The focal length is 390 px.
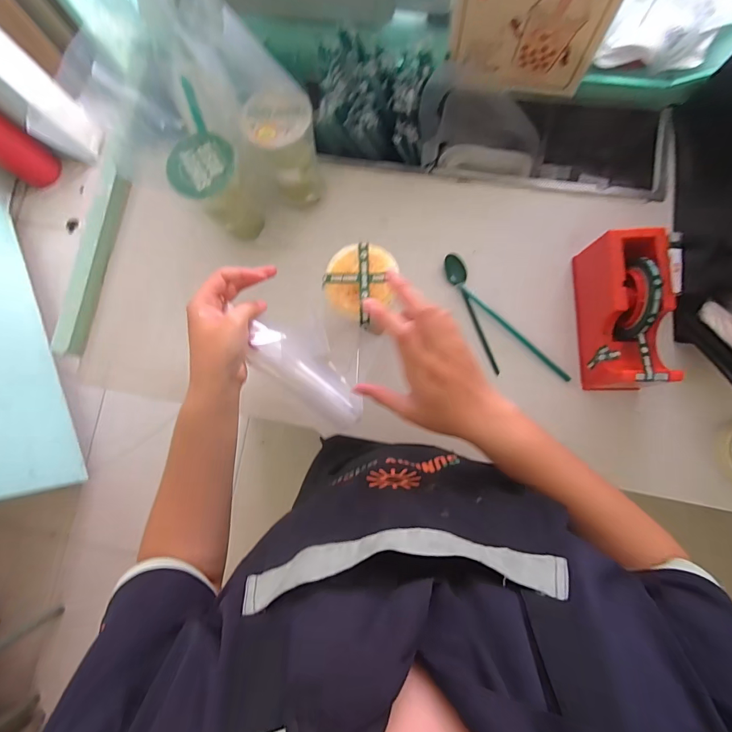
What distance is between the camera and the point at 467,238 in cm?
63.6

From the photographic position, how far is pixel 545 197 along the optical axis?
0.61 m

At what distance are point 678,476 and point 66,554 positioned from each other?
1.87 m

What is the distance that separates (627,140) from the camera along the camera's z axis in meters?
0.72

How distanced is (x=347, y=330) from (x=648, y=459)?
51.6cm

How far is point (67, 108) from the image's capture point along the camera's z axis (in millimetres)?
1377

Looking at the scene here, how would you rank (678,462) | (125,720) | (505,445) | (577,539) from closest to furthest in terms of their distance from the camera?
(125,720) < (577,539) < (505,445) < (678,462)

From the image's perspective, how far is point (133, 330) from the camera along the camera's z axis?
677 millimetres

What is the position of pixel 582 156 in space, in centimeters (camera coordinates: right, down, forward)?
(43.7, -42.6, 78.8)

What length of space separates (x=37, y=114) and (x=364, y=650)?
190.7cm

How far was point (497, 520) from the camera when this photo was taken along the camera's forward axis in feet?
0.98

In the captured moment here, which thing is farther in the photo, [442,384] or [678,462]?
[678,462]

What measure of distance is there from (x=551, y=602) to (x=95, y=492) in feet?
5.74

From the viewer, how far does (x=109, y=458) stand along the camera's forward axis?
5.017ft

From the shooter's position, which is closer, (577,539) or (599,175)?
(577,539)

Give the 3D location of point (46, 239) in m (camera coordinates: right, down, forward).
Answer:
(-1.346, -0.536, 1.616)

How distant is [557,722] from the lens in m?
0.17

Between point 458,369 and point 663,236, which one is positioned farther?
point 663,236

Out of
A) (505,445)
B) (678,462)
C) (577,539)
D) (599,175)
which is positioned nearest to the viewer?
(577,539)

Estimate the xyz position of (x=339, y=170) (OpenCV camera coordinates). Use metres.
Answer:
(-0.045, -0.322, 0.638)

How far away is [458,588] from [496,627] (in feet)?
0.09

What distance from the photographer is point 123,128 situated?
63.3 centimetres

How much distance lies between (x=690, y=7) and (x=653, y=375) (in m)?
0.55
